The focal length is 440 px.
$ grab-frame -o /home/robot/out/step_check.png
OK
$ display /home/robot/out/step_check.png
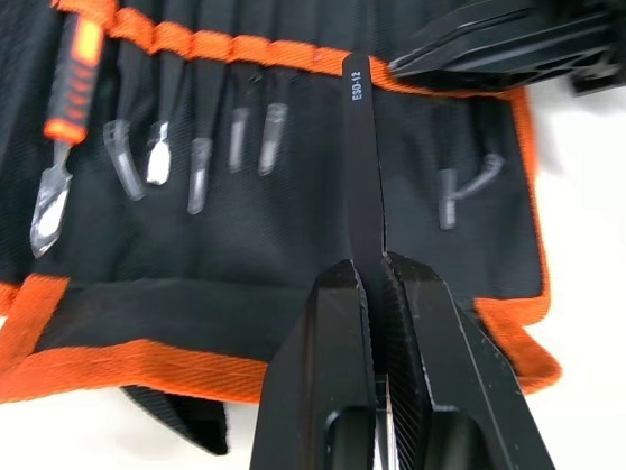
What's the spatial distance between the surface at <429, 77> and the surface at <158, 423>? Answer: roughly 14.7 cm
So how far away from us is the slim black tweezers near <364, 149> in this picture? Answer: The slim black tweezers near <364, 149> sit about 10.9 cm away.
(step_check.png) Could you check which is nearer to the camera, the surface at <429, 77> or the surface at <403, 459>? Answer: The surface at <403, 459> is the nearer one.
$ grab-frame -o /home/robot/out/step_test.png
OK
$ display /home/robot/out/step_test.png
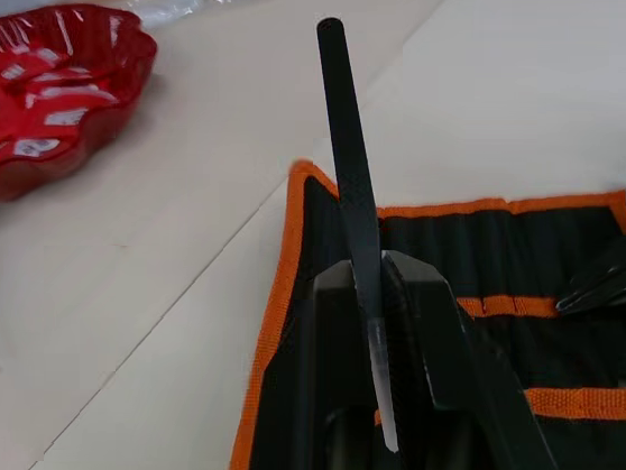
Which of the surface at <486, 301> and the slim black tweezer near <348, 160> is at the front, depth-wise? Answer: That's the slim black tweezer near <348, 160>.
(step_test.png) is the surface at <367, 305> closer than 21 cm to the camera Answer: yes
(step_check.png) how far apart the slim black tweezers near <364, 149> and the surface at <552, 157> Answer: Straight line: 10.6 cm.
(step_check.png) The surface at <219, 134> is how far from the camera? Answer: I'd estimate 15.6 cm.
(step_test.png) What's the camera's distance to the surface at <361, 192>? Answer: The camera is 9.8 cm from the surface at <361, 192>.
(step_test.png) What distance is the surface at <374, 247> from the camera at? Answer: It's about 9.2 cm away.
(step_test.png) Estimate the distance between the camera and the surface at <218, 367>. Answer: That's 22.2 cm.
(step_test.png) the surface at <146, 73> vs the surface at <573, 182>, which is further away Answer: I think the surface at <146, 73>.
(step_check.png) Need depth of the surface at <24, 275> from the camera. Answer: The camera is 13.4 cm from the surface at <24, 275>.
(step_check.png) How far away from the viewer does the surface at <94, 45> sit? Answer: It's about 14.5 cm away.
